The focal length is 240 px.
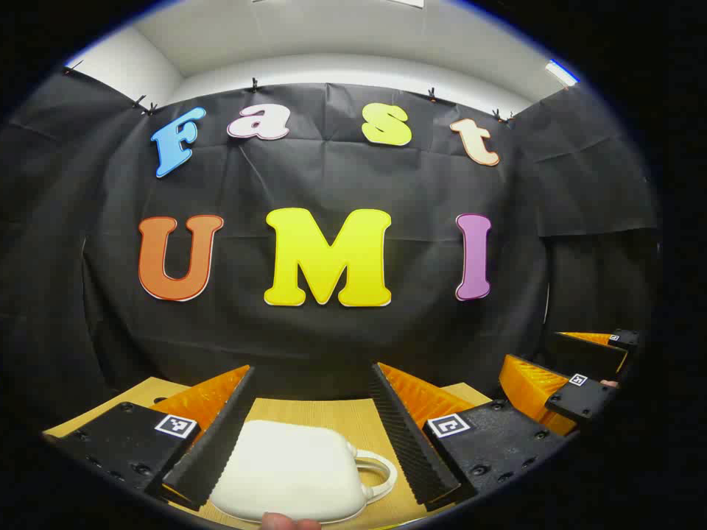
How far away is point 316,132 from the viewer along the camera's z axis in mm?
632

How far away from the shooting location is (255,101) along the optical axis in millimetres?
613

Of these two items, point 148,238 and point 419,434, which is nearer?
point 419,434

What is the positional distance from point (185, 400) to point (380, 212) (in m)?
0.622

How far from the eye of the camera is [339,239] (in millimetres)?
600

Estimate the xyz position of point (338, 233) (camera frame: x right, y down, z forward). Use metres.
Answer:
(-0.038, -0.093, 0.605)

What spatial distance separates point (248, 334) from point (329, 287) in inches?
10.18

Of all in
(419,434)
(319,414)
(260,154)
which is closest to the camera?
(419,434)

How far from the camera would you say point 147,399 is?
0.328 m

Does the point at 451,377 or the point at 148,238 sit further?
the point at 451,377

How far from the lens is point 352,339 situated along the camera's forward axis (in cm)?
58.8

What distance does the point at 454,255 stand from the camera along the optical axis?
65.7 cm

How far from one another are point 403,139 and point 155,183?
0.859m

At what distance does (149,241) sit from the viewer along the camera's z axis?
0.501 m

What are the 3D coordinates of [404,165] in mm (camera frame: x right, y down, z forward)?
(172, -353, 670)

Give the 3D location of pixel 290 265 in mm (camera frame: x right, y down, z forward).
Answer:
(-158, 1, 574)

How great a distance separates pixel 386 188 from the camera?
647mm

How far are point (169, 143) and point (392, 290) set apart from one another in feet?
3.131

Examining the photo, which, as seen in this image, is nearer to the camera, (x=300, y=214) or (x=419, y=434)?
(x=419, y=434)

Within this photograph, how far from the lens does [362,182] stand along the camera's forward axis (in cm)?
63.6

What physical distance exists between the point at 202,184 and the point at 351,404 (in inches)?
33.80

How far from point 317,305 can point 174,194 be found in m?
0.585

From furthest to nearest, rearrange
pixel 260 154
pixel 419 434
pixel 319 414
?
pixel 260 154 > pixel 319 414 > pixel 419 434
